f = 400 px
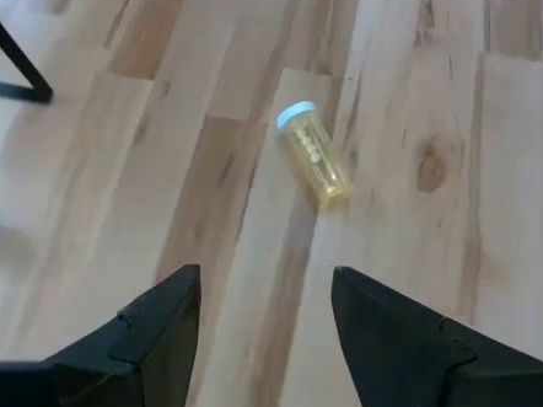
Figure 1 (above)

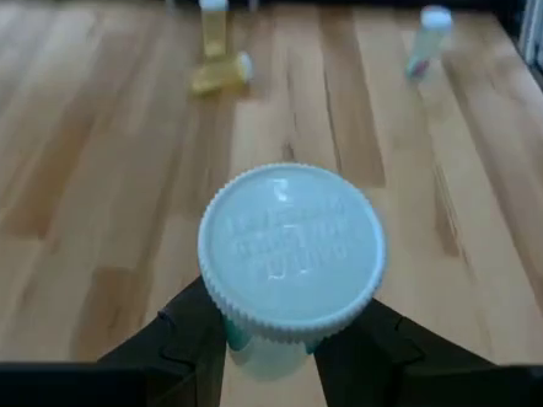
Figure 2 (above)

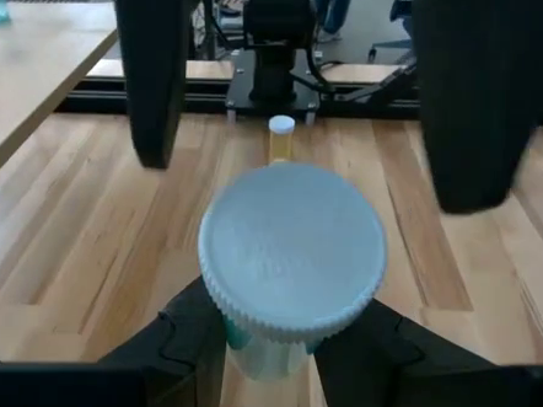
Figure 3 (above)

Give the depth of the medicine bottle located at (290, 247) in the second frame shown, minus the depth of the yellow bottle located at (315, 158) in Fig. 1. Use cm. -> -18.8
